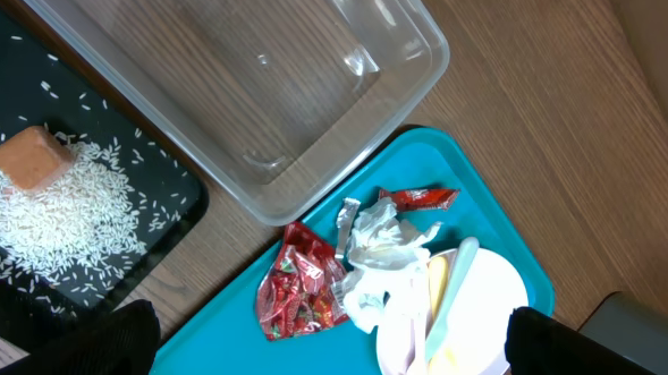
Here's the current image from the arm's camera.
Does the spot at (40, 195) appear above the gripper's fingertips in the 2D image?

Yes.

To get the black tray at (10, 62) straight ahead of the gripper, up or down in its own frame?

Up.

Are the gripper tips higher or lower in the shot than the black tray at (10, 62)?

Lower.

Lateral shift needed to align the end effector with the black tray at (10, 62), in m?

0.243 m left.

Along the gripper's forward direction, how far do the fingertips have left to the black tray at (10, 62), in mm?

~218 mm.

